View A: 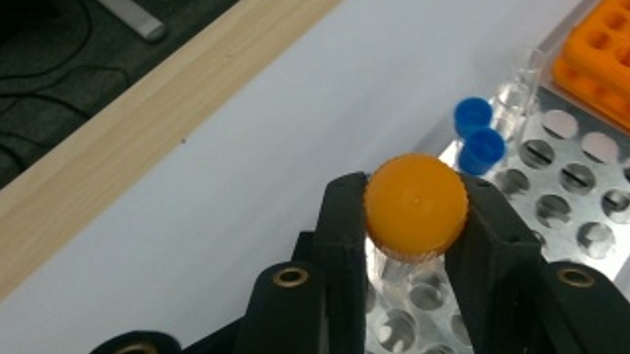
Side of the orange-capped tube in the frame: right.
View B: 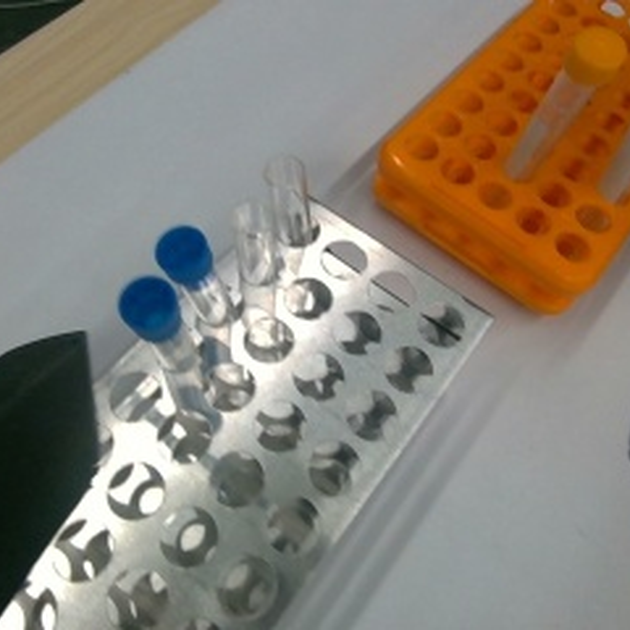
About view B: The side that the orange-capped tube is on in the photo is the right.
